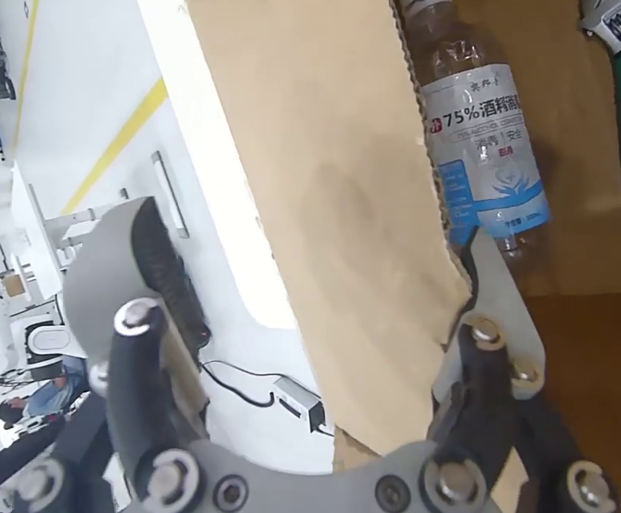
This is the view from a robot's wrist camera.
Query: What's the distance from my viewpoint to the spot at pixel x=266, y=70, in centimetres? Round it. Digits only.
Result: 15
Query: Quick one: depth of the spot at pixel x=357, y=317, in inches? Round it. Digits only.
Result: 6
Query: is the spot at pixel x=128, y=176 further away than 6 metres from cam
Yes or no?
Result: No
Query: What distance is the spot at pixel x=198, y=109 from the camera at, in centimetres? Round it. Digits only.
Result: 49
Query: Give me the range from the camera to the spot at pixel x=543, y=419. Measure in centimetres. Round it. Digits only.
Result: 8
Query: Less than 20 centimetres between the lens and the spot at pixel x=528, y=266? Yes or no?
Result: No
